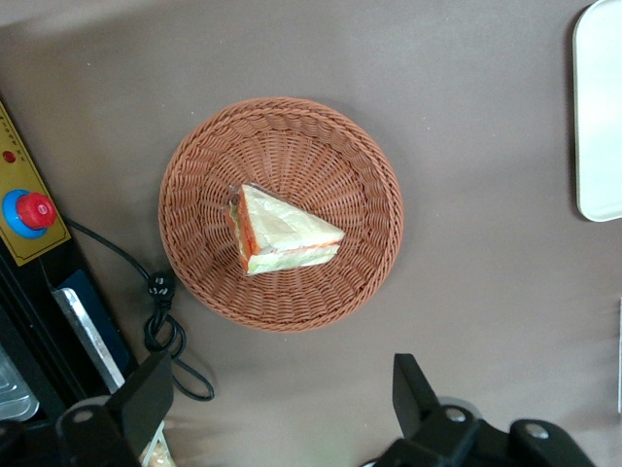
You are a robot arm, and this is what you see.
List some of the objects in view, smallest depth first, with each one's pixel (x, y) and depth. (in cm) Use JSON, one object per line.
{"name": "wrapped sandwich", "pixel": [272, 233], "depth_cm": 40.9}
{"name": "white tray", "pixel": [598, 33], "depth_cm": 43.0}
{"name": "yellow emergency stop box", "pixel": [17, 170], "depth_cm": 44.3}
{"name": "brown wicker basket", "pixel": [308, 153], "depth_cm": 47.1}

